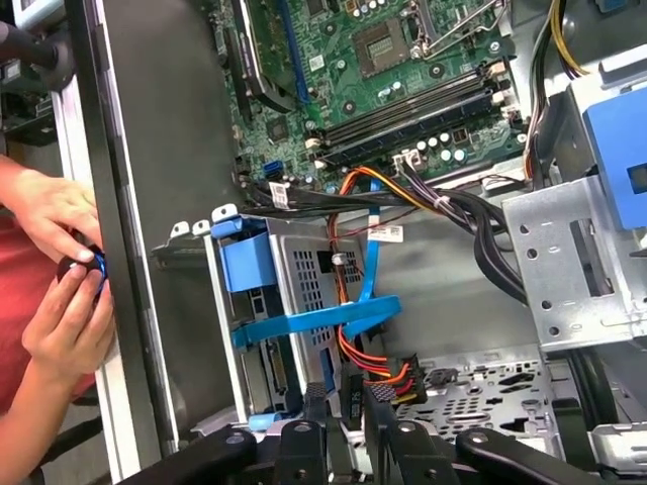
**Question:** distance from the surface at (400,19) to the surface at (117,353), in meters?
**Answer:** approx 0.480 m

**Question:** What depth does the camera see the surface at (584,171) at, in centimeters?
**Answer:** 16.7 cm, roughly.

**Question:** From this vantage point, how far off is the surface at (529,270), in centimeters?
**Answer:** Around 15.5 cm.

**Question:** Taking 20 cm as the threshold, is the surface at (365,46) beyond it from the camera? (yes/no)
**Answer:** yes

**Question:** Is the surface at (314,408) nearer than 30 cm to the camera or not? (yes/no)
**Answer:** yes

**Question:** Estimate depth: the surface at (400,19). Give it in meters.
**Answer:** Roughly 0.326 m.

